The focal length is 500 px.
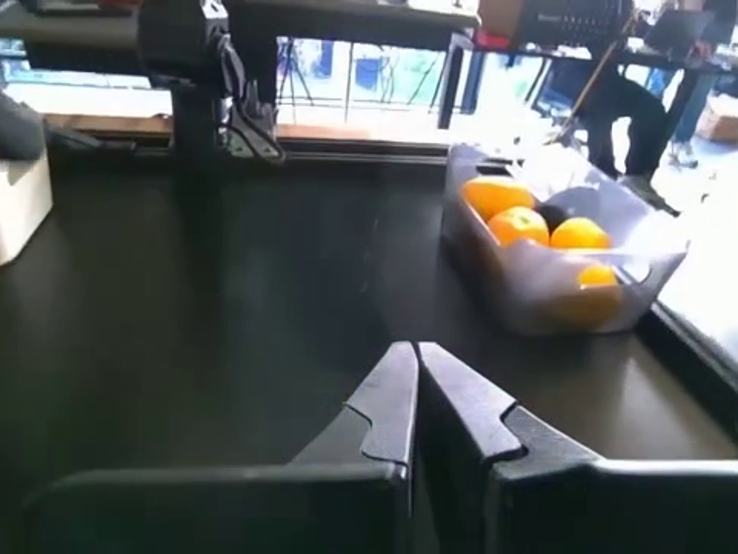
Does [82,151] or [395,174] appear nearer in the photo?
[82,151]

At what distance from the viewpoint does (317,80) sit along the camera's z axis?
308.5cm

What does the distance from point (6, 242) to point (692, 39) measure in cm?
274.0

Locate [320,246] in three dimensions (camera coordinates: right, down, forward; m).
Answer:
(-0.043, -0.027, 0.450)

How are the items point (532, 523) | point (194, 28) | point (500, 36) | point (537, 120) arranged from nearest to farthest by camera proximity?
point (532, 523) → point (194, 28) → point (500, 36) → point (537, 120)

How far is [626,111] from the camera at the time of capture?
2.610 m

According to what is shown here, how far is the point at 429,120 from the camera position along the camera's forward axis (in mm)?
3025

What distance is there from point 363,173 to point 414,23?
0.434 meters

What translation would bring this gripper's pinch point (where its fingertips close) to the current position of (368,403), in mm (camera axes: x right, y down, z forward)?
(-12, 0, -34)

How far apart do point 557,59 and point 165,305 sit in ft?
7.499

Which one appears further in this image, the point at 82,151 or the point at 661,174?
the point at 661,174

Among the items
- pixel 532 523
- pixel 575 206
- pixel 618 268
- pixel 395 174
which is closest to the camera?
pixel 532 523

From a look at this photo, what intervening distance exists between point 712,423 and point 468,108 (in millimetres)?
3019

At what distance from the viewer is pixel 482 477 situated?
6.3 centimetres

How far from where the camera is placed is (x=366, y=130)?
695mm

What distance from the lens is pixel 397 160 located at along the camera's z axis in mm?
610

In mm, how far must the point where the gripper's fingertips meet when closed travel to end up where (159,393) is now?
235

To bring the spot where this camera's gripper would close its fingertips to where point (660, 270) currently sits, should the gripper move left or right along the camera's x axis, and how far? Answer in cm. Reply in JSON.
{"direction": "right", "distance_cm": 19.6}

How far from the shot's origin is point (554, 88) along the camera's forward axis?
8.537 ft

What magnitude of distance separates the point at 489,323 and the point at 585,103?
2313 mm

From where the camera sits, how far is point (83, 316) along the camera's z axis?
341mm

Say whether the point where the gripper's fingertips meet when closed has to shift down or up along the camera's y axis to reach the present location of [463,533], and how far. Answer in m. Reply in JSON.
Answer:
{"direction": "down", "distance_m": 0.018}

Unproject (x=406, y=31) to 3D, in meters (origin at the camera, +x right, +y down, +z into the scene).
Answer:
(0.067, -0.433, 0.883)

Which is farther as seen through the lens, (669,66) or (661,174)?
(661,174)

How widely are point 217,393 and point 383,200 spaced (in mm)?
307

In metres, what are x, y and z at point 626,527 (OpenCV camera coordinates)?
(0.019, 0.018, 0.036)

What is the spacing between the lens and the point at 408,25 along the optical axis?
87.7 centimetres
